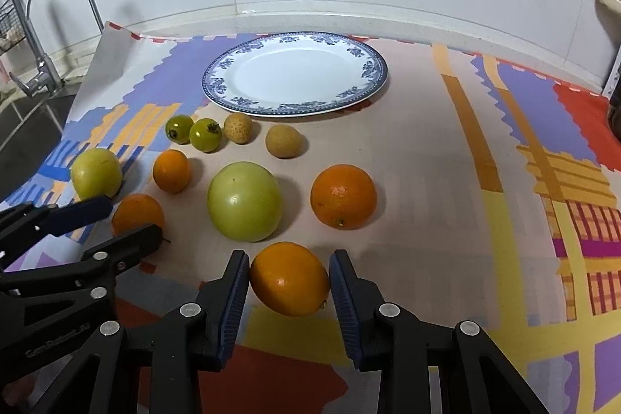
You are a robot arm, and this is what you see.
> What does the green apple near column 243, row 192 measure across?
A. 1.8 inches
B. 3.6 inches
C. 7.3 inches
A.
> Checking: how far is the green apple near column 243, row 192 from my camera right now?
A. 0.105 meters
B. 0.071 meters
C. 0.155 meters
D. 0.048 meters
C.
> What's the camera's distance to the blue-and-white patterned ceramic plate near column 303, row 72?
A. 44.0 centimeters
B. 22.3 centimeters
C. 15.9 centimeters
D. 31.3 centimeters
D.
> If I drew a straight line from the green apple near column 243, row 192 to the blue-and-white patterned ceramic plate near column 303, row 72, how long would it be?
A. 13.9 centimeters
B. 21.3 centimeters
B.
